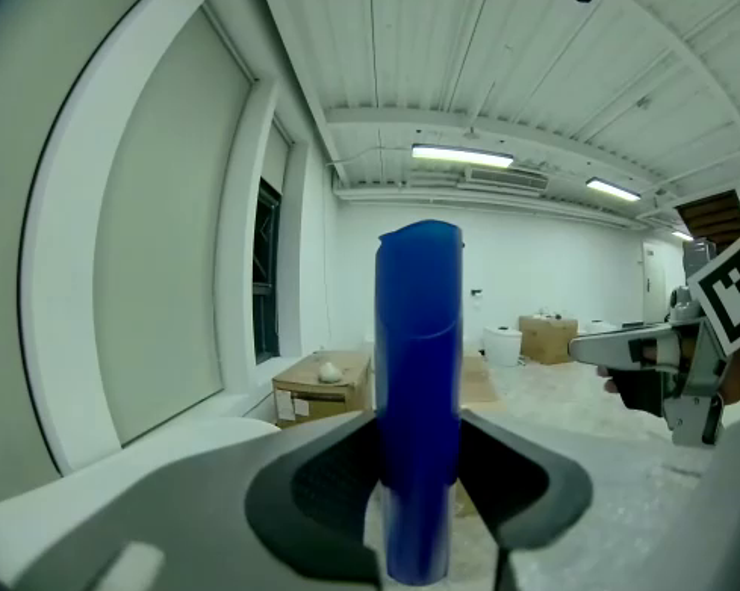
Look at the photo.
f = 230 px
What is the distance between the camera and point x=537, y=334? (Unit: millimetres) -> It's 2705 millimetres away.
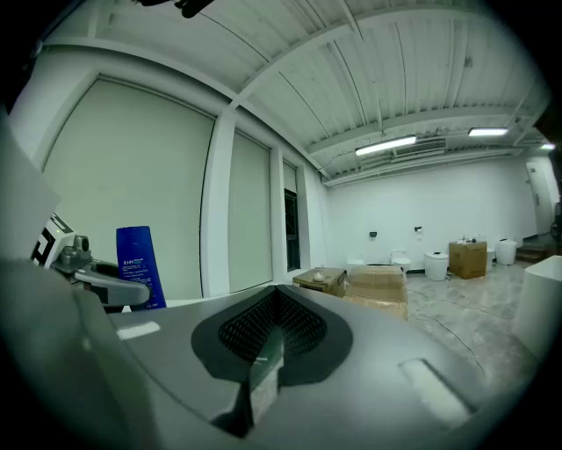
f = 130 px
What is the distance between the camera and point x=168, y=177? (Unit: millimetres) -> It's 963 millimetres away.
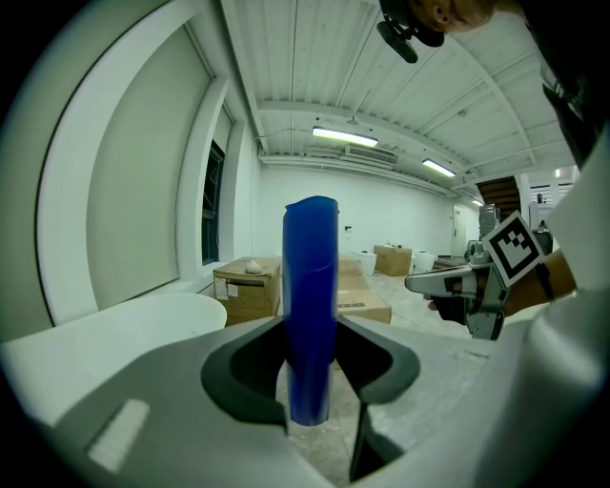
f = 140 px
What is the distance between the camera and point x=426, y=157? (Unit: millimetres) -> It's 2471 millimetres away.
